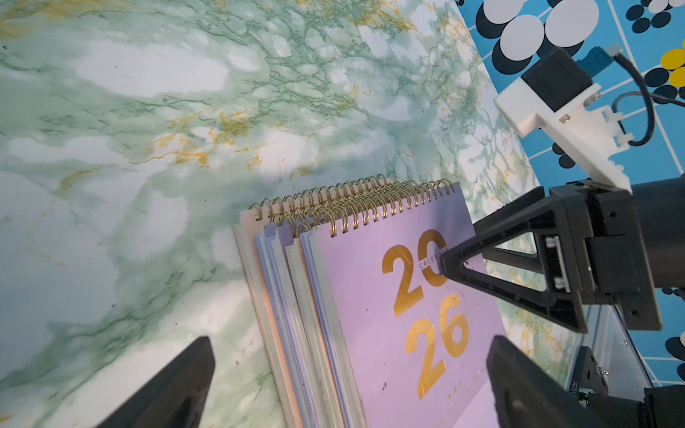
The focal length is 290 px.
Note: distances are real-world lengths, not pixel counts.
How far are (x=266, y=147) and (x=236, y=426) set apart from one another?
16.6 cm

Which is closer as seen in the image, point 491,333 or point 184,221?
point 184,221

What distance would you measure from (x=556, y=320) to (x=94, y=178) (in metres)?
0.26

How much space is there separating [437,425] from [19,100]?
0.28 meters

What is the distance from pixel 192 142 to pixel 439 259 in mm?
186

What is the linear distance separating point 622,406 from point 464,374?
1.069 feet

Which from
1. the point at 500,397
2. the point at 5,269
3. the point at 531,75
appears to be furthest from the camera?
the point at 531,75

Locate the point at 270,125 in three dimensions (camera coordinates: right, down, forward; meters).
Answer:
(-0.057, -0.067, 0.227)

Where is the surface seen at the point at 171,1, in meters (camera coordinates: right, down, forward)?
(-0.126, -0.146, 0.201)

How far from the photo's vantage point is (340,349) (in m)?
0.15

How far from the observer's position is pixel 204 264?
0.18 meters

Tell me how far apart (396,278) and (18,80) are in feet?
0.75

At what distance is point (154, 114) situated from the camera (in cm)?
17.9

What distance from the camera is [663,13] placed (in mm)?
428

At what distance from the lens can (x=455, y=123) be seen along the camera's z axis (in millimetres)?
412

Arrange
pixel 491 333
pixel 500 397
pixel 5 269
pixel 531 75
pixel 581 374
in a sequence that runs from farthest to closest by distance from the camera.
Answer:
1. pixel 581 374
2. pixel 491 333
3. pixel 531 75
4. pixel 5 269
5. pixel 500 397

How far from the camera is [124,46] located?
176 millimetres

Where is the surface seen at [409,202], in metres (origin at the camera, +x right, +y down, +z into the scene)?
(0.048, -0.008, 0.205)

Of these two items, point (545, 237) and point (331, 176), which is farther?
point (331, 176)

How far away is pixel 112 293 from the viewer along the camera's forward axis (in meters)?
0.15

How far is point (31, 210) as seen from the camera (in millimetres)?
139

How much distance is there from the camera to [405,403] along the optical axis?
0.17 m

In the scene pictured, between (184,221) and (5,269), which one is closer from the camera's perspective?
(5,269)
